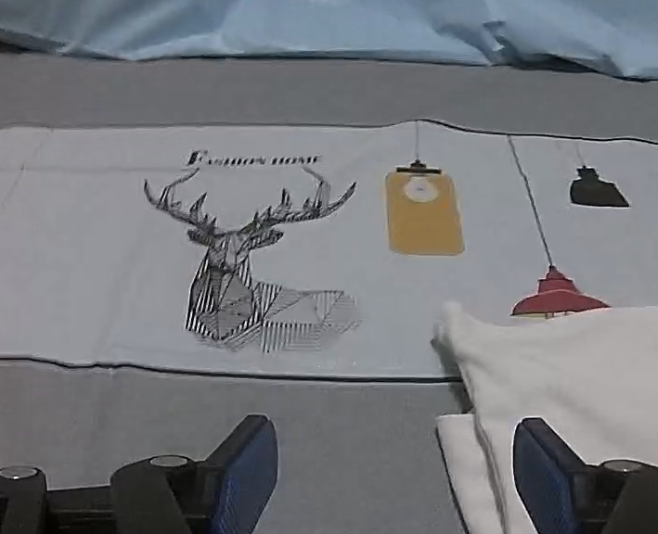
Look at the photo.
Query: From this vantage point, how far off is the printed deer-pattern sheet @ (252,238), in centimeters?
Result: 56.2 cm.
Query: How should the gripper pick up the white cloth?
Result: Pinch a raised fold or edge gently and lift slowly so the printed cloth underneath isn't dragged along.
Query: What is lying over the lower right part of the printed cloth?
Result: A white cloth
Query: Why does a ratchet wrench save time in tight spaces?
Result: It turns the fastener in one direction and swings back freely, so it doesn't have to be lifted off and refitted after each stroke.
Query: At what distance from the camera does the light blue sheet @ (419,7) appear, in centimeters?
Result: 83.8 cm.
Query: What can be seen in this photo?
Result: There is a white cloth printed with a deer and hanging lamps, a plain white cloth, a light blue sheet, a grey surface and two dark gripper fingers.
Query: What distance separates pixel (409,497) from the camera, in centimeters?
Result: 38.5 cm.
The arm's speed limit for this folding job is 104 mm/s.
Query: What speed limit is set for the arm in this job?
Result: 104 mm/s
